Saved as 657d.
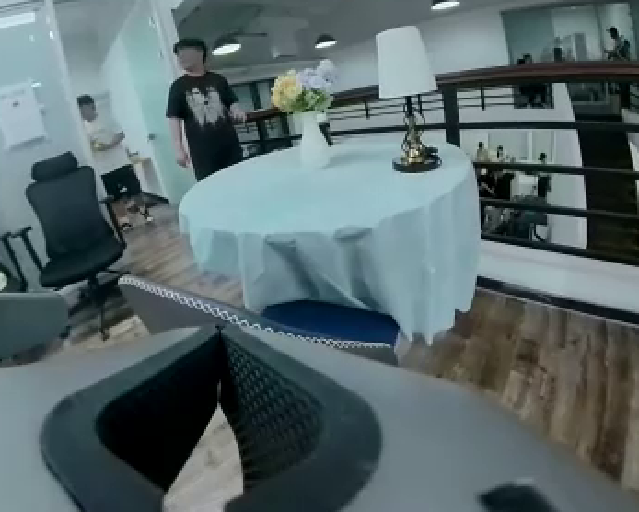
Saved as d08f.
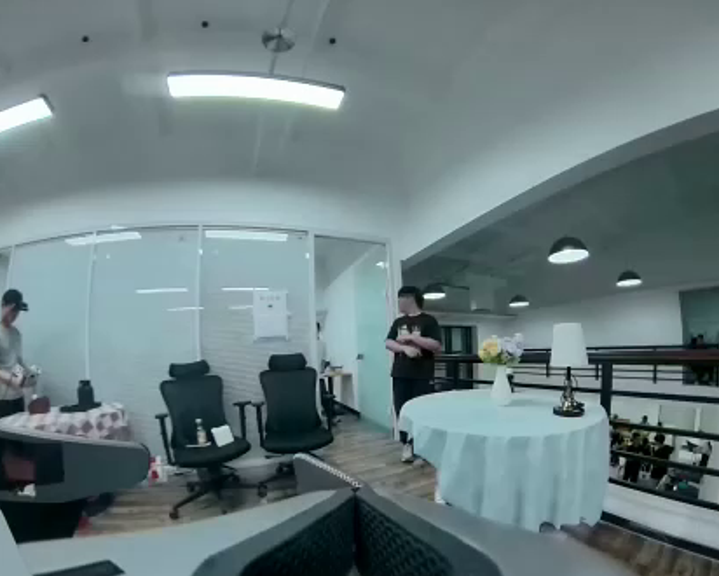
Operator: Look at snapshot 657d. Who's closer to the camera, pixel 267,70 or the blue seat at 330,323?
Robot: the blue seat at 330,323
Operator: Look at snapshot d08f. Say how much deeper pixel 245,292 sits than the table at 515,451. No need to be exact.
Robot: 1.8 metres
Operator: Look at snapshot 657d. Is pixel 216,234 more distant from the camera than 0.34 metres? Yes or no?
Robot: yes
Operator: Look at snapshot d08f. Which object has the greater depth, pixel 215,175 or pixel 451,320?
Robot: pixel 451,320
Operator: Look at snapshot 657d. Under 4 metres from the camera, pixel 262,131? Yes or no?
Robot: yes
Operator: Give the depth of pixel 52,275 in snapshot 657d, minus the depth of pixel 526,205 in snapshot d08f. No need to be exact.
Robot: -0.9 metres
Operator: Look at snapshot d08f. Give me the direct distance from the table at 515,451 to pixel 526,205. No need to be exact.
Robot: 1.9 metres
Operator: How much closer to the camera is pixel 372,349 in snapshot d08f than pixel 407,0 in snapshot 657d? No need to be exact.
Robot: 0.6 metres
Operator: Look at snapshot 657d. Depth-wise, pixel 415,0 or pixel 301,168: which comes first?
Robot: pixel 301,168
